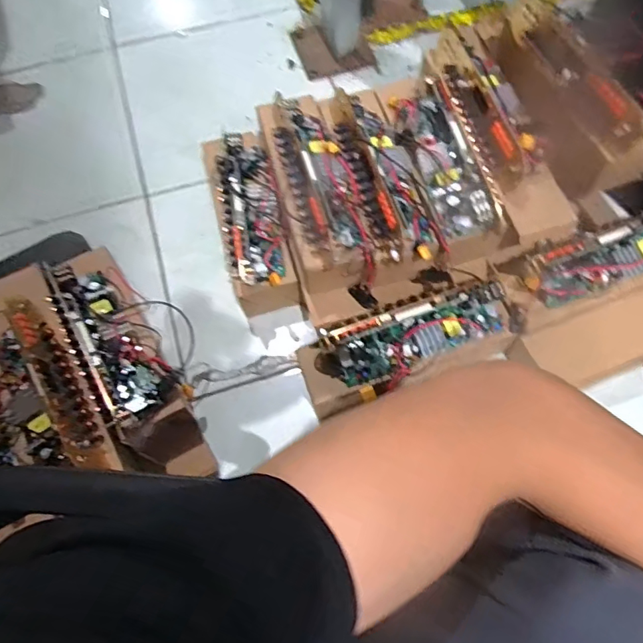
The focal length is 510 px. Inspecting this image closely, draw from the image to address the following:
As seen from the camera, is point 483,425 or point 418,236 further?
point 418,236

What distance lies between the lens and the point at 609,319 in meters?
0.711

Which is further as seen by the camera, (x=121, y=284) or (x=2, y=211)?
(x=2, y=211)

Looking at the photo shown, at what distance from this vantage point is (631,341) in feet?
2.301

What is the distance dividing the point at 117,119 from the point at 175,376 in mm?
582

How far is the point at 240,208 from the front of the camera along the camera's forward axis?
77.8 cm

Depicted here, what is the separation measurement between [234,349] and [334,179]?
328mm

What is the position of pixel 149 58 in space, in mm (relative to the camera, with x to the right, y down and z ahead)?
(-340, -521, 1071)

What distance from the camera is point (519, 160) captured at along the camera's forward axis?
68.6cm

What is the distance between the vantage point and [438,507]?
20.8 centimetres

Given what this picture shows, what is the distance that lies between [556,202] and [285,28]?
70.1cm

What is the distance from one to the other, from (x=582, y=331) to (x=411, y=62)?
0.655 metres

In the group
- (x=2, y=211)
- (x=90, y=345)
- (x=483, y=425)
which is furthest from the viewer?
(x=2, y=211)

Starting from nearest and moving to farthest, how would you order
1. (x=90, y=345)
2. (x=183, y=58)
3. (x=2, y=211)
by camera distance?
(x=90, y=345), (x=2, y=211), (x=183, y=58)

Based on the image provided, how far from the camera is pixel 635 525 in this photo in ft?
0.715

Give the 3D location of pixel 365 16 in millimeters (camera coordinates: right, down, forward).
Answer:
(93, -628, 1086)

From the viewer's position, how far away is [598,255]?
2.343ft

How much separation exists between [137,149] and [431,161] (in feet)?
1.865

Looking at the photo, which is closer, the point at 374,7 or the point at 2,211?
the point at 2,211

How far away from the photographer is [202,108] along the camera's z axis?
3.286 ft

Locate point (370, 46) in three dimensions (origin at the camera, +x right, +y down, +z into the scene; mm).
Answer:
(102, -548, 1047)

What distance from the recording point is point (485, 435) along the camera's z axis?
0.713 feet

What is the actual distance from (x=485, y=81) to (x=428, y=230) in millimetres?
241
